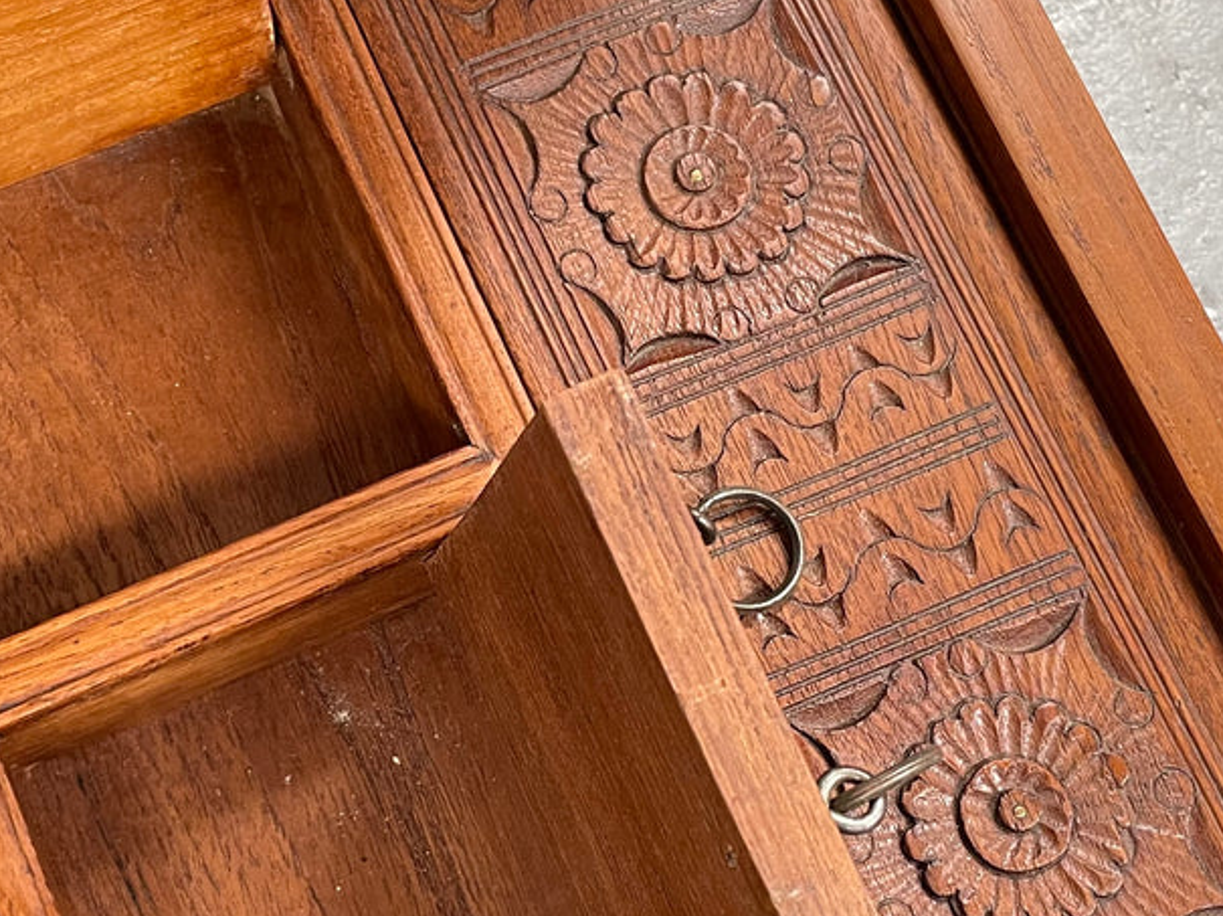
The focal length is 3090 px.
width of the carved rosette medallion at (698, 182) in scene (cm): 6.6
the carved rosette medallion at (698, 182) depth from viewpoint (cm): 48.3
